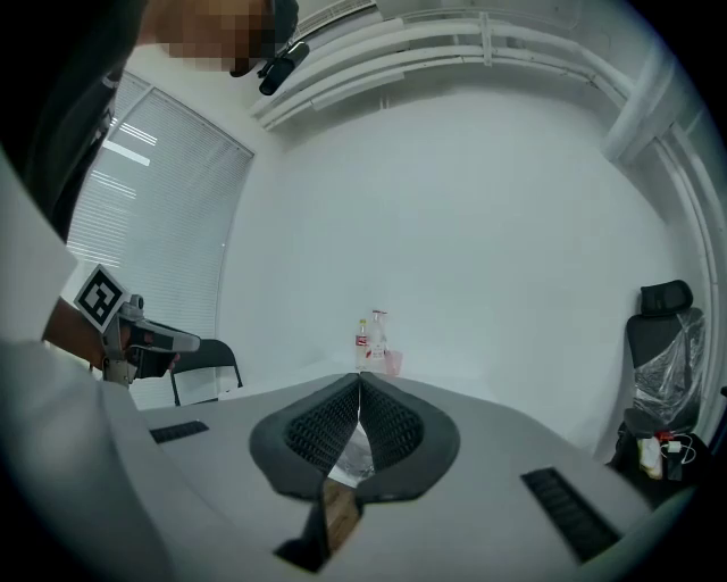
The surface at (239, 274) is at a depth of 1.160 m.
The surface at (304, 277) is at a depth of 1.038 m.
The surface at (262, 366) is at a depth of 1.083 m.
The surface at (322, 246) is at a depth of 1.020 m.
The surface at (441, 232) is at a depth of 0.751 m.
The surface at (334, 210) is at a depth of 1.025 m.
